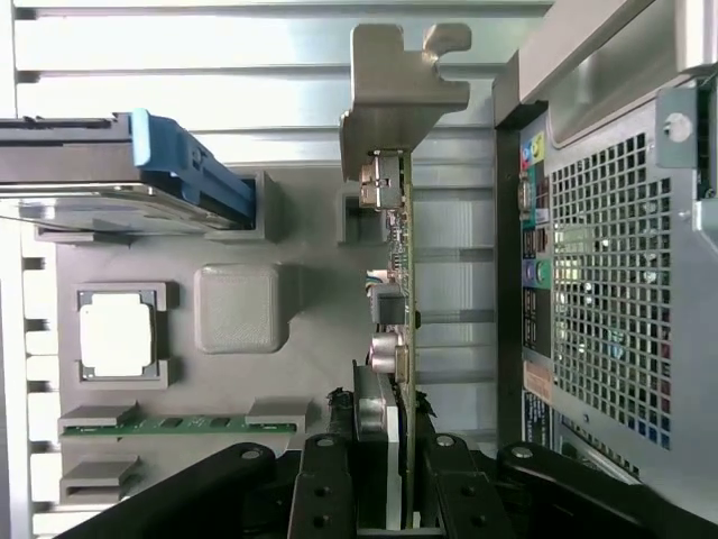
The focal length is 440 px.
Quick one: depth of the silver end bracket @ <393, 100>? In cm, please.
10cm
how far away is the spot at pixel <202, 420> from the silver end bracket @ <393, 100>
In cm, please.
24cm
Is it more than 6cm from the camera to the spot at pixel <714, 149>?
yes
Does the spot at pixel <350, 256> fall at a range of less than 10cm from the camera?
no
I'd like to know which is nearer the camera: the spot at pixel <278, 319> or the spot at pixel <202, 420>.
the spot at pixel <278, 319>
